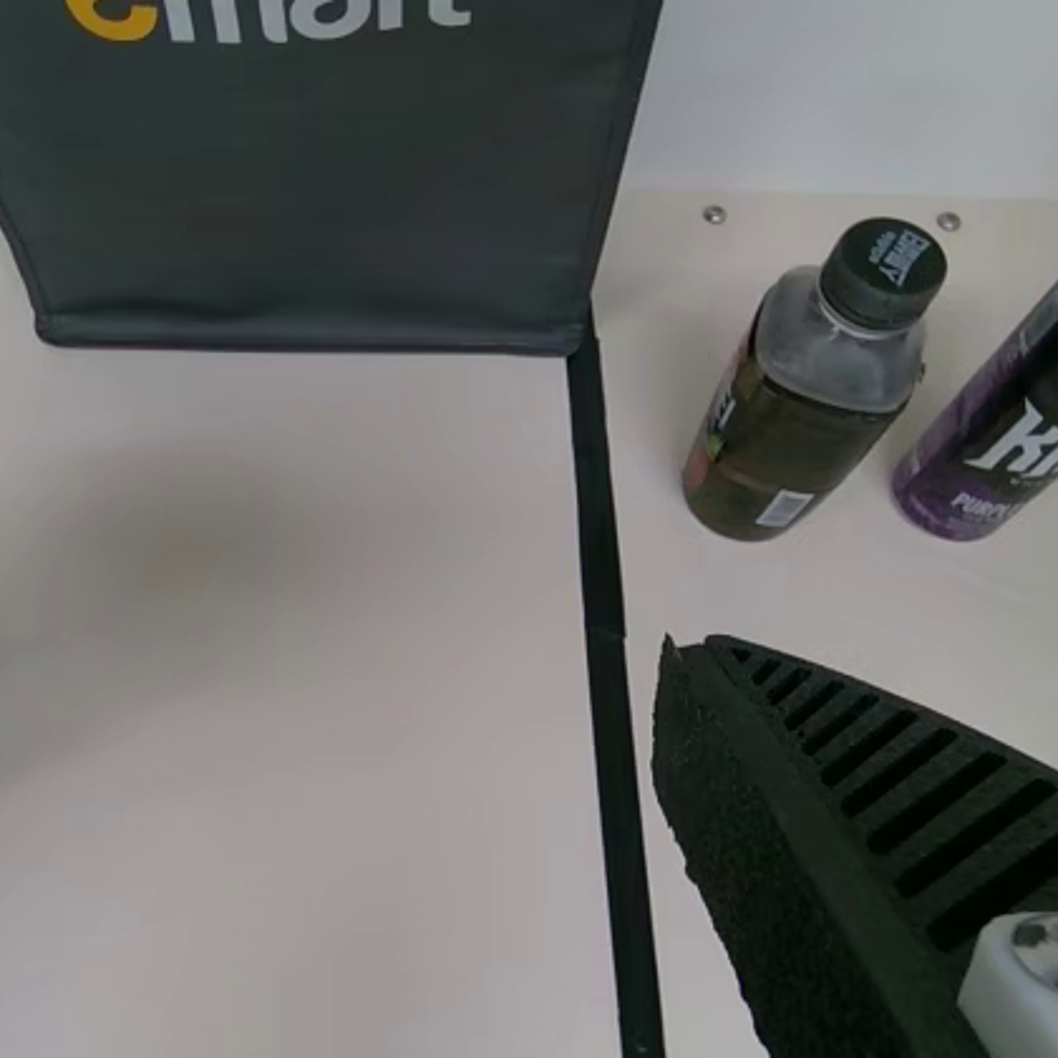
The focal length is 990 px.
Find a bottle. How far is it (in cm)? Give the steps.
Position in the image: (824, 371)
Opposite edges: (744, 343), (893, 417)
Size in pixels = sqrt((893 - 744)^2 + (417 - 343)^2) = 166 px
Physical size ≈ 6.5 cm
Depth = focal length * physical size / size in pixels = 990 * 6.5 / 166 = 38.8 cm
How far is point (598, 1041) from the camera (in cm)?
39.8
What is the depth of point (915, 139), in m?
0.564
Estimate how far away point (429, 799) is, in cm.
43.9
